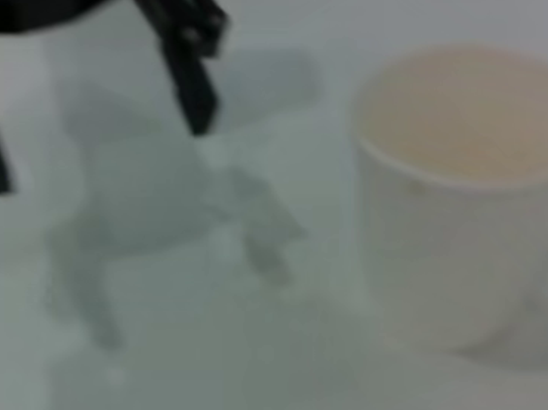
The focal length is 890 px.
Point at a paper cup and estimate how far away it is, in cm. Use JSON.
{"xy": [476, 135], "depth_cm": 30.8}
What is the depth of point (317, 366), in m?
0.328
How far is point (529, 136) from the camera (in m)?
0.293
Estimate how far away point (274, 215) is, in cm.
38.3
